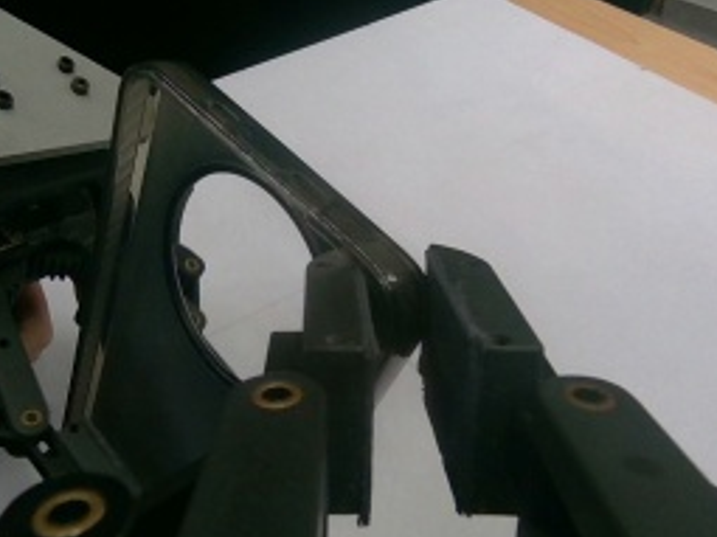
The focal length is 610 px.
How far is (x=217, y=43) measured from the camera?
100.3 cm

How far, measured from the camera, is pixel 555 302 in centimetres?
32.5

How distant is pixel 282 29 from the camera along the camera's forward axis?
107.4cm

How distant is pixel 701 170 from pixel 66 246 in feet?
1.21

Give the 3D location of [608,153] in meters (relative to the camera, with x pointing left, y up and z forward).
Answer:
(-0.163, 0.076, 0.405)

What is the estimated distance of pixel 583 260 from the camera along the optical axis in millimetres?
344

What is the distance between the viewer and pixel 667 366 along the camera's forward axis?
0.961ft

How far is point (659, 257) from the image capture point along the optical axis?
1.117ft

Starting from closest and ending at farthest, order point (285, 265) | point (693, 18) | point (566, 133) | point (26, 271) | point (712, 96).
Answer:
point (26, 271)
point (285, 265)
point (566, 133)
point (712, 96)
point (693, 18)

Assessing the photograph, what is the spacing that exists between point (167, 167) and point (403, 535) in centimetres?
18.3

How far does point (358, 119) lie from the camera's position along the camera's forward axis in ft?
1.48

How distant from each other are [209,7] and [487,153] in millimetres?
717

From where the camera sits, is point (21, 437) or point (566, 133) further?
point (566, 133)

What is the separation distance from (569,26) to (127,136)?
0.53 metres

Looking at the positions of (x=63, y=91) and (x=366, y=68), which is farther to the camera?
(x=366, y=68)

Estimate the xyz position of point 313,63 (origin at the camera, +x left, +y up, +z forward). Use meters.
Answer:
(0.038, 0.173, 0.514)

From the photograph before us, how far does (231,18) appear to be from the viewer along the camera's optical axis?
99.7cm

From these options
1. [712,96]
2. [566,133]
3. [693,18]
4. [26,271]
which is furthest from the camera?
[693,18]

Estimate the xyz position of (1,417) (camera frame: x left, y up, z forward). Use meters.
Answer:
(0.102, -0.043, 0.170)

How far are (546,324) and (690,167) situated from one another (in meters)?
0.16

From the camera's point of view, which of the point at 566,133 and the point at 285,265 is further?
the point at 566,133

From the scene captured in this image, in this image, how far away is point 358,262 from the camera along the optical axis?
0.332 ft

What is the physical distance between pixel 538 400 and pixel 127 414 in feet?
0.44
